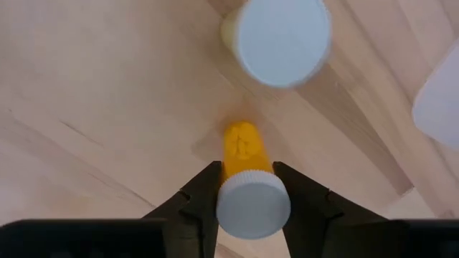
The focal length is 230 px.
**Before the grasp: does the round white cap near (254, 200) fit within a 1 centimeter grip aperture?**
No

